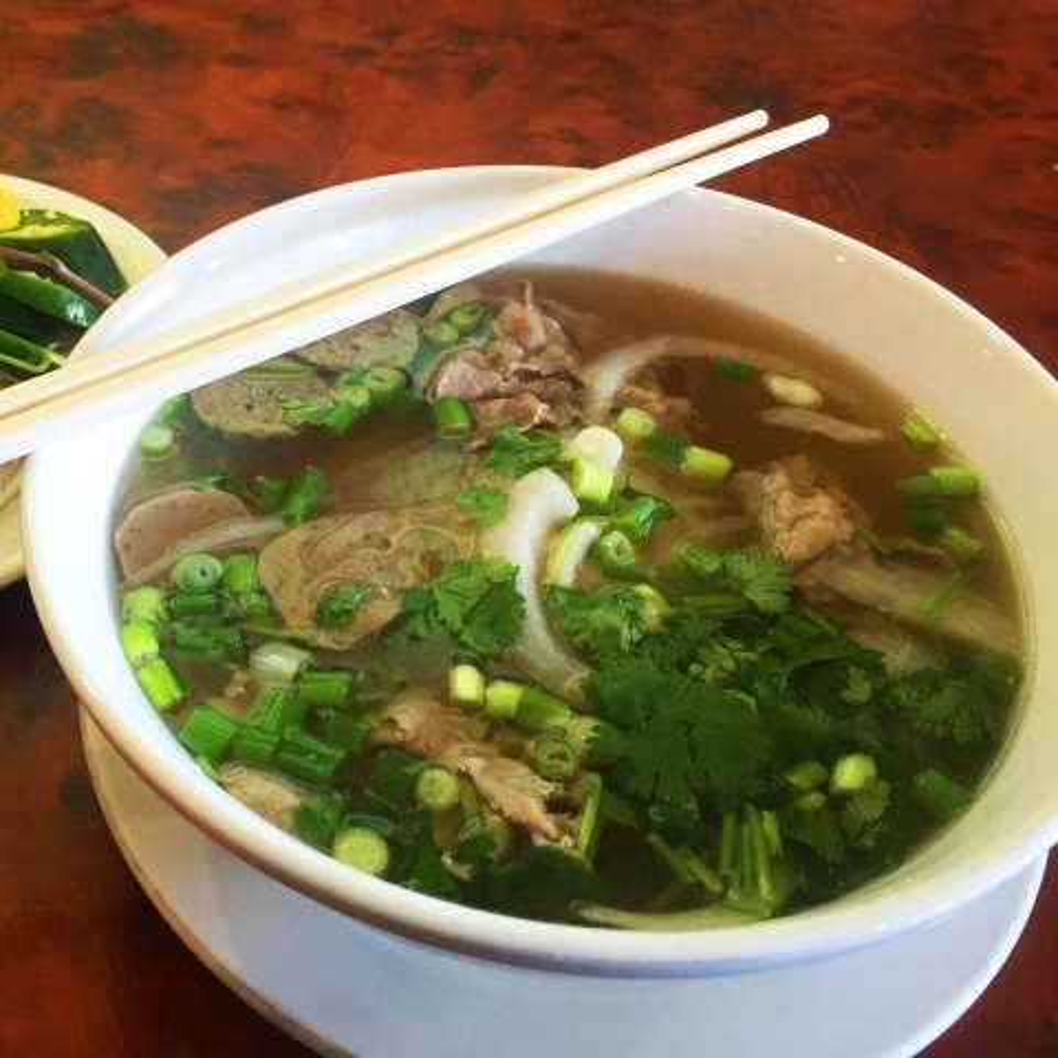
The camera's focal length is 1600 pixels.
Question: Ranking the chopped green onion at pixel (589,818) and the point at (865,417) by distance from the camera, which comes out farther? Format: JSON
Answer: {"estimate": "point at (865,417)"}

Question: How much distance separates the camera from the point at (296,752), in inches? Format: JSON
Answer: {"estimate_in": 11.3}

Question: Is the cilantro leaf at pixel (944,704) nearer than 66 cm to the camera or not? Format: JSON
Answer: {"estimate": true}

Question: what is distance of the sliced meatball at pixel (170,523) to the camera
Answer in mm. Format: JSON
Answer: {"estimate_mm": 318}

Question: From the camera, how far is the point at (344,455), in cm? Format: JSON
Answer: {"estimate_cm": 34.7}

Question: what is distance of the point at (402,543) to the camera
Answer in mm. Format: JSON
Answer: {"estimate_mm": 325}

